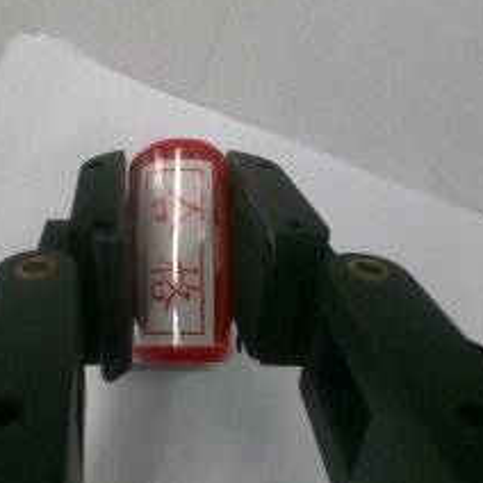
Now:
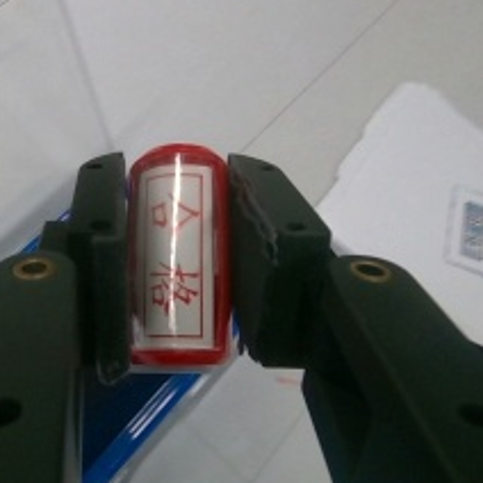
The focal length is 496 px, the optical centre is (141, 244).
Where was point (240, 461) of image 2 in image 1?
out of view
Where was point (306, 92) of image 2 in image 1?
out of view
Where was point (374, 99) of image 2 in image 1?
out of view
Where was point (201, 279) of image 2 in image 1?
moved
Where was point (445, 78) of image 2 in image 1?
[87, 3]
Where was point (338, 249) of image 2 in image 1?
out of view
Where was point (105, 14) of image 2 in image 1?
out of view
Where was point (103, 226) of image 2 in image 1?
on the gripper
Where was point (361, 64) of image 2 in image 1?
out of view
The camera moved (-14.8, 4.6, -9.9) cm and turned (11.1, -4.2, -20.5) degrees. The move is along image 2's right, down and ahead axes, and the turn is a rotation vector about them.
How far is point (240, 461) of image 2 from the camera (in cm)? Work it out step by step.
In image 1: out of view, so can't triangulate
Depth ≈ 18.3 cm
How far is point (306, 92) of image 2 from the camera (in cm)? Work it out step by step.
In image 1: out of view, so can't triangulate
Depth ≈ 25.5 cm
